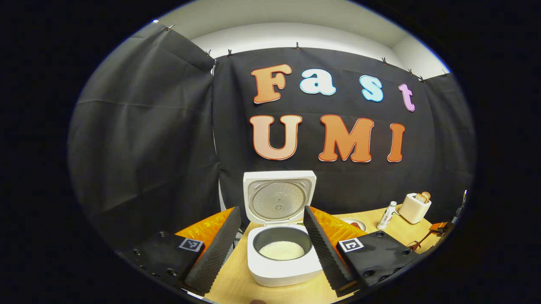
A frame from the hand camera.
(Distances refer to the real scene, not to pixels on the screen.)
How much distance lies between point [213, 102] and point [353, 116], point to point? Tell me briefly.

Straight-line distance, point [213, 102] to point [353, 116]: 96.0 centimeters.

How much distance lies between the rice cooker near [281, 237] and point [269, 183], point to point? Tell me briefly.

Straight-line distance, the rice cooker near [281, 237] to point [269, 183]: 31.0 centimeters.

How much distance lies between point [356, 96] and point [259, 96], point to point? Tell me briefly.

Straight-line distance, point [356, 96] to point [259, 96]: 64.2 centimeters.

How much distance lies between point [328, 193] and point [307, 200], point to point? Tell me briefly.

Straight-line distance, point [328, 193] to point [307, 200]: 44.2 centimeters.

